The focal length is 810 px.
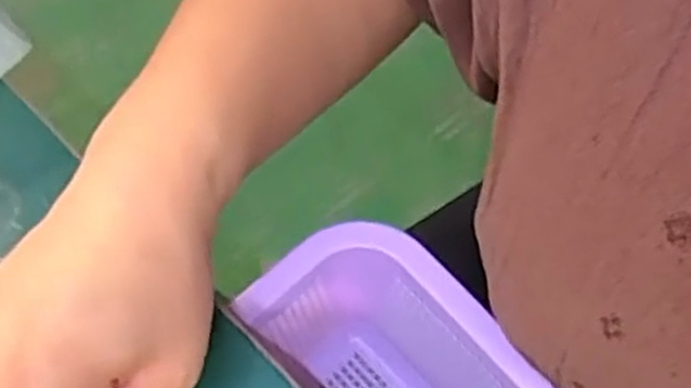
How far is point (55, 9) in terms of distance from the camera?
1310 mm

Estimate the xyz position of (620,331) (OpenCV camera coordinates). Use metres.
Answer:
(0.070, 0.035, 0.203)

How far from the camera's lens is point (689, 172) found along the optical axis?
0.182 meters

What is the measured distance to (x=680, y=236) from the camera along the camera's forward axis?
0.185 meters

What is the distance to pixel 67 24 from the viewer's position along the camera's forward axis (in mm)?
1338

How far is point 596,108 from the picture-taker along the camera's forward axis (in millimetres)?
199

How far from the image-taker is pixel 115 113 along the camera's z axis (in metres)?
0.276

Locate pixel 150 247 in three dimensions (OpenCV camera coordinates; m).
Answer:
(-0.058, 0.017, 0.242)

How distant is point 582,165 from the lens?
20.4 centimetres

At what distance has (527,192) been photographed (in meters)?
0.232

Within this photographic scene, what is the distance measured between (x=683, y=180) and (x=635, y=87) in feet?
0.079

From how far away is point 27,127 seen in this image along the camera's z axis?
0.328 metres

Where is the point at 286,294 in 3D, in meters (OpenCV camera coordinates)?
(-0.024, 0.041, 0.322)

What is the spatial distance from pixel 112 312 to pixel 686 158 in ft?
0.525

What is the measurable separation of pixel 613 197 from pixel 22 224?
0.222m
